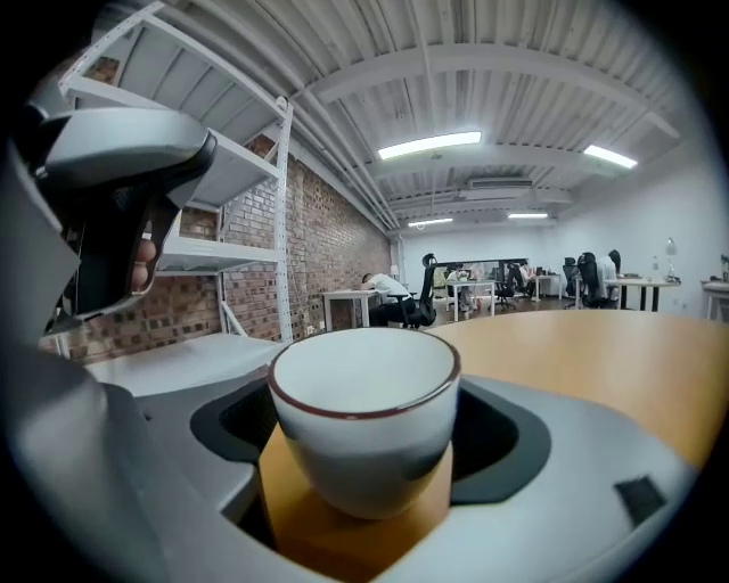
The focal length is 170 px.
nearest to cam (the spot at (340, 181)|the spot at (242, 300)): the spot at (242, 300)
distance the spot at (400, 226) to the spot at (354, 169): 8.3 feet
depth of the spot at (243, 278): 3.6 feet
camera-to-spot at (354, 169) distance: 8.2 feet
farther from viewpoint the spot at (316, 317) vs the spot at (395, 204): the spot at (395, 204)
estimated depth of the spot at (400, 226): 15.5 feet
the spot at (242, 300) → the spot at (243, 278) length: 0.5 feet
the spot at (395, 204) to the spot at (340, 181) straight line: 6.3 feet
